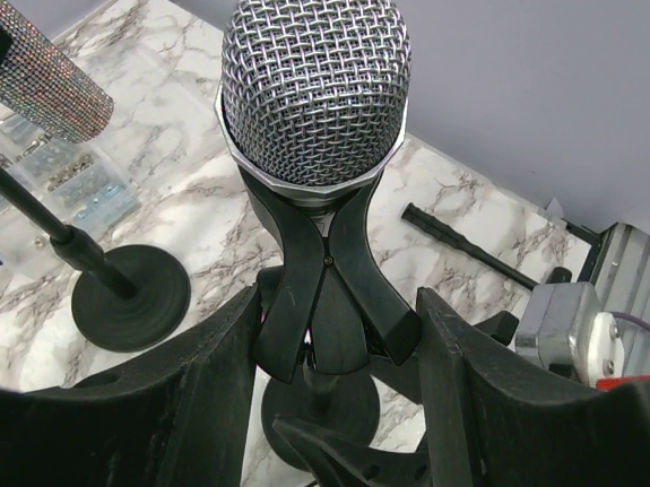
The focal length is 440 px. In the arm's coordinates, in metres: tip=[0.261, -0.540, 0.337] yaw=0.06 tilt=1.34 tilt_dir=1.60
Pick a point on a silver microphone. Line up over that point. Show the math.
Silver microphone: pixel (313, 78)
Spot straight below the gripper: (341, 299)
Offset right in the picture ≈ -0.014 m
Offset up in the picture ≈ 0.025 m
Picture right, in the arm's axes = (cos(yaw), sin(yaw)) = (cos(0.06), sin(0.06)) = (0.998, 0.060)
Picture up, in the arm's axes = (-sin(yaw), cos(yaw)) = (-0.060, 0.998)
Move = offset right * picture right + offset up * picture up = -0.014 * (0.998, 0.060) + 0.025 * (-0.060, 0.998) = (-0.015, 0.024) m
New position = tip + move = (0.261, -0.540) + (-0.015, 0.024) = (0.246, -0.516) m
Length of the move = sqrt((-0.015)^2 + 0.024^2) = 0.028 m
Already lined up (within 0.02 m)? 0.028 >= 0.02, so no
